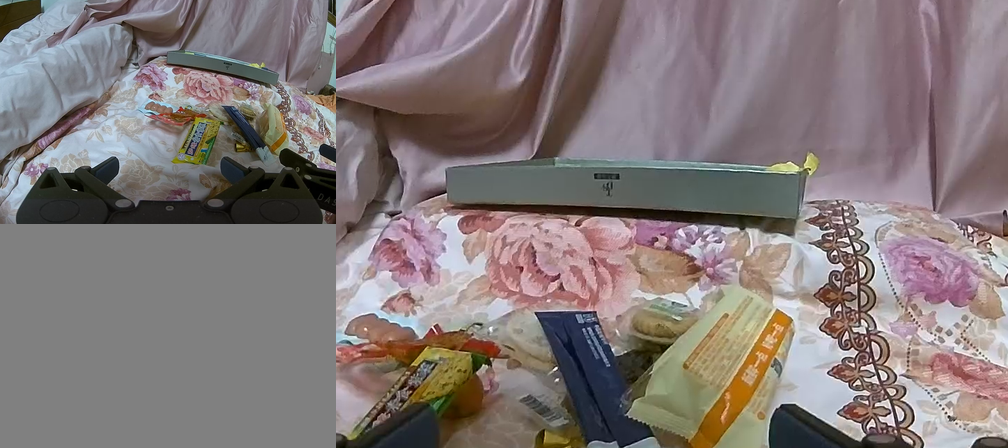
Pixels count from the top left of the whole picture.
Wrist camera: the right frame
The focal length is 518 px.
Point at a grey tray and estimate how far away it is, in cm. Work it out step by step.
Pixel: (625, 186)
Endpoints: (625, 209), (626, 161)
Size in pixels = √((626 − 625)² + (209 − 161)²) = 48 px
Physical size ≈ 4.2 cm
Depth = focal length × physical size ÷ size in pixels = 518 × 4.2 ÷ 48 = 45.3 cm
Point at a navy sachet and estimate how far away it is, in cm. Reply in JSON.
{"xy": [597, 392], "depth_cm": 28.5}
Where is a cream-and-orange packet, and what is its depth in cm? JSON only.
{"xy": [728, 378], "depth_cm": 25.7}
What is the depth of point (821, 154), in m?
0.686
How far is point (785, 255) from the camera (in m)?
0.402
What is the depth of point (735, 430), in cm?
25.0
